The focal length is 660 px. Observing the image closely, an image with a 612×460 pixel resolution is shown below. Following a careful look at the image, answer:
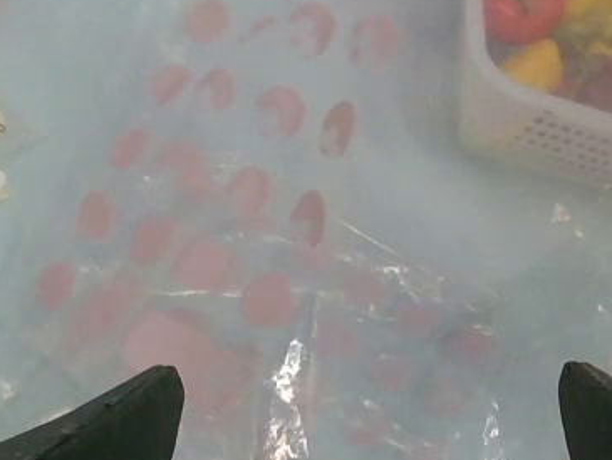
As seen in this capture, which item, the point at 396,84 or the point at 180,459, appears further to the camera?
the point at 396,84

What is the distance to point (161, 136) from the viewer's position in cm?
43.4

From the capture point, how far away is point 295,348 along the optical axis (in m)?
0.38

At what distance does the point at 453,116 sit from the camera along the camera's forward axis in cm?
51.3

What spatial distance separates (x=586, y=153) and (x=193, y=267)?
0.28m

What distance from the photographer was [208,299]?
38.1 cm

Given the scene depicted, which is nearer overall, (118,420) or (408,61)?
(118,420)

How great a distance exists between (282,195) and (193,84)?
0.330ft

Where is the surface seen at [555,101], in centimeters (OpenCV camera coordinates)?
(15.6, -8.1, 41.1)

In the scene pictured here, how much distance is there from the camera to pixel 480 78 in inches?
16.10

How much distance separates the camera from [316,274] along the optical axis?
0.41 meters

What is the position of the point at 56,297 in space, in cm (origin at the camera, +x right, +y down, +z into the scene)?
(-13.2, 3.6, 36.1)

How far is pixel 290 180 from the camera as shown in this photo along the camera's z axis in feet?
1.45

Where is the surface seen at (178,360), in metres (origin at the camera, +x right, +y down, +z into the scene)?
(-0.068, 0.069, 0.357)

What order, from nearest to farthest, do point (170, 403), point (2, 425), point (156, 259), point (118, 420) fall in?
point (118, 420)
point (170, 403)
point (2, 425)
point (156, 259)

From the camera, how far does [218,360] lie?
0.36 metres

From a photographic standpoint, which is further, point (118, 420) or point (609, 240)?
point (609, 240)

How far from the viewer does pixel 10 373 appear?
33.6 cm

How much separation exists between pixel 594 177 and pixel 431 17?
198mm

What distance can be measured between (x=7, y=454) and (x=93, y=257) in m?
0.29

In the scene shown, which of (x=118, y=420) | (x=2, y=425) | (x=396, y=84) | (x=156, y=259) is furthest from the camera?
(x=396, y=84)

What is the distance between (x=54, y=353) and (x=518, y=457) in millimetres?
266

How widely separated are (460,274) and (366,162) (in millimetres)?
102
